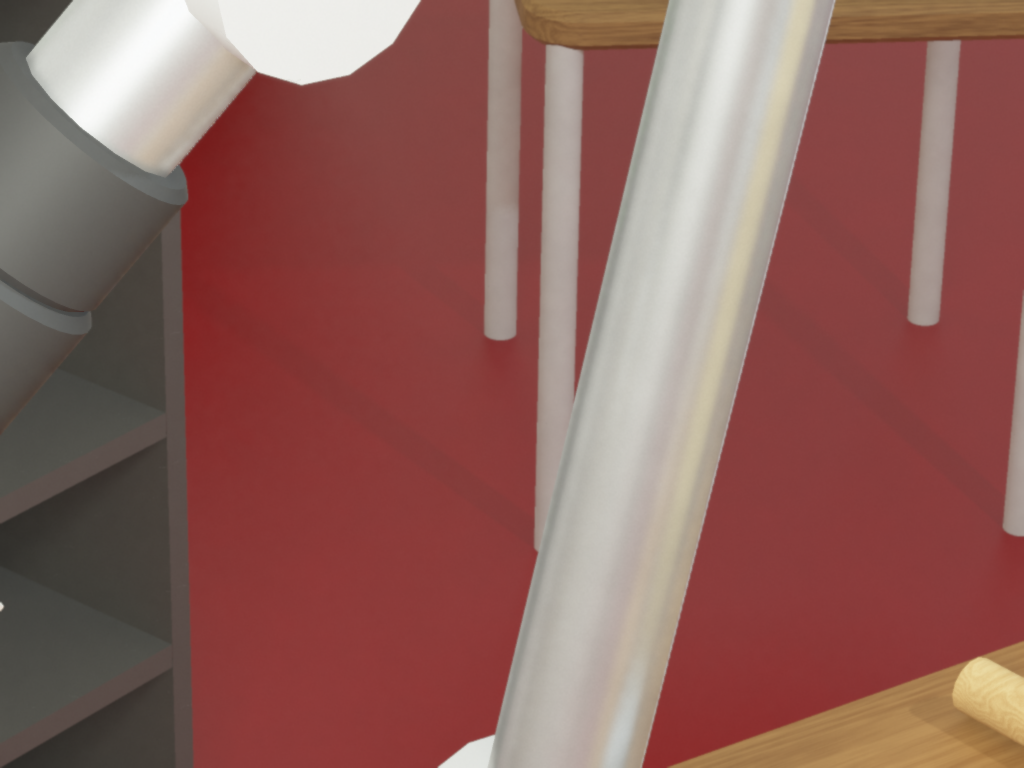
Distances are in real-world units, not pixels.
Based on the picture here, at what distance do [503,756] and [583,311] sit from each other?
6.988 ft

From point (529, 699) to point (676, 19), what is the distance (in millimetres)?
239

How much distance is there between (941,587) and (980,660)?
4.611 feet

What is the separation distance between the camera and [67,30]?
104.3 centimetres

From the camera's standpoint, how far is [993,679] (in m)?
1.591

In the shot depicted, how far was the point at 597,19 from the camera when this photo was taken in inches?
111.16

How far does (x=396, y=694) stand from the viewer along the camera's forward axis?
2846 mm

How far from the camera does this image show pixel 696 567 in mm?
3021

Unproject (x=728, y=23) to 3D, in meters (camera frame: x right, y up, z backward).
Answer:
(0.068, 0.113, -1.202)

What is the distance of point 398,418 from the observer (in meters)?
3.235

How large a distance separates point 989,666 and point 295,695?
51.16 inches

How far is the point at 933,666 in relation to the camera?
2895mm

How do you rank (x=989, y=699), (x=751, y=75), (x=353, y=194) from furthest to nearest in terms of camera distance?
(x=353, y=194) → (x=989, y=699) → (x=751, y=75)

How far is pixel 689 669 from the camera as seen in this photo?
2885mm

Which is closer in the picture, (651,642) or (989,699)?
(651,642)

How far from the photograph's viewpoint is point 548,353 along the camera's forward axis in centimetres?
295.4

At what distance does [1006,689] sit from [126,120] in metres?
0.658

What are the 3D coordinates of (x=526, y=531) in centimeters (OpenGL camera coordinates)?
(1.2, -11.8, -306.7)

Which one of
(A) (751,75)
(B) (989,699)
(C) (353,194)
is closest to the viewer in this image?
(A) (751,75)

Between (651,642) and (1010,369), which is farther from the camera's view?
(1010,369)

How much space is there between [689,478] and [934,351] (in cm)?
213.0

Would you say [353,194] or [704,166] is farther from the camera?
[353,194]

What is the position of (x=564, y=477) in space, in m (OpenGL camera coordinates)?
(0.017, -0.031, -1.272)
